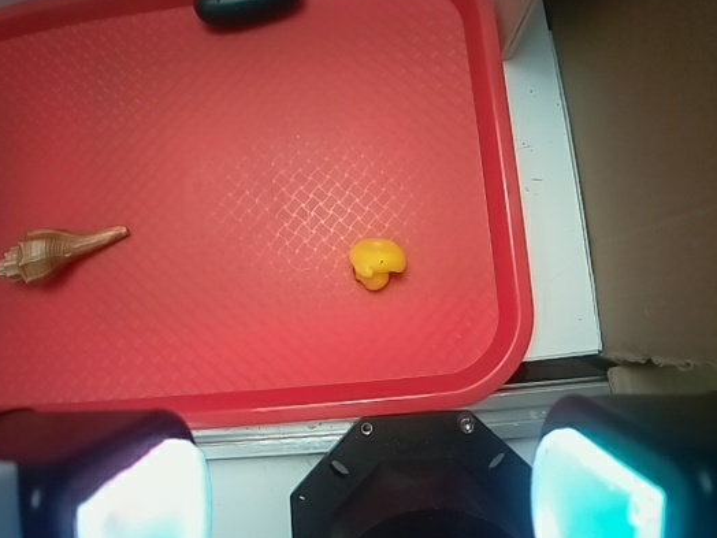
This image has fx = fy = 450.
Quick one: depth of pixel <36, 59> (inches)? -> 12.3 in
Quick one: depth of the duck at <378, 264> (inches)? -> 11.0 in
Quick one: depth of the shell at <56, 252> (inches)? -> 11.2 in
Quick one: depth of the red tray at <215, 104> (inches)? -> 12.1 in
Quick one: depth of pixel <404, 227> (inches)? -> 11.8 in
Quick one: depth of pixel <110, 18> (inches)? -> 12.4 in
